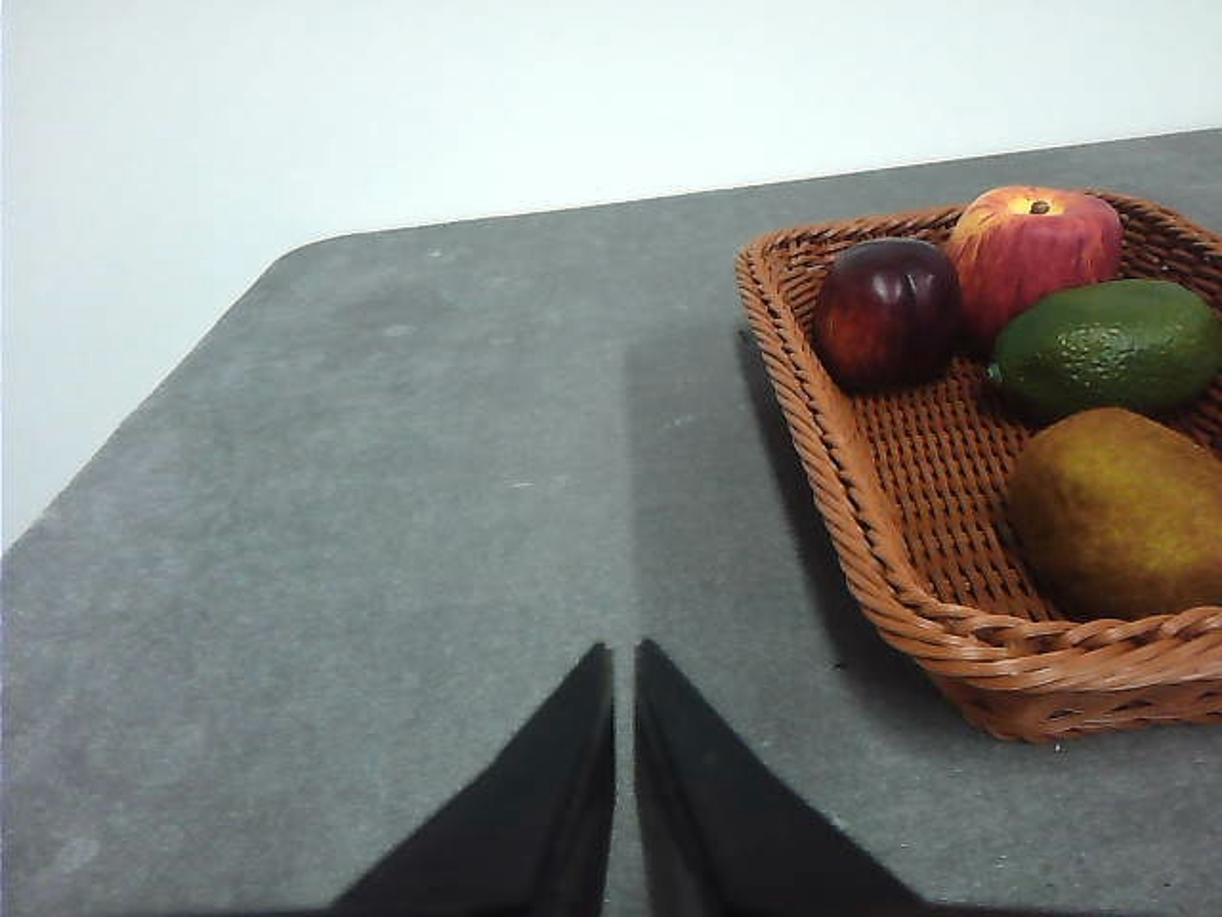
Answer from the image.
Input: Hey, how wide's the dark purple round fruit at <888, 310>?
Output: I'd estimate 60 mm.
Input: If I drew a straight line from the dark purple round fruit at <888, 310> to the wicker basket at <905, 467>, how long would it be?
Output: I'd say 66 mm.
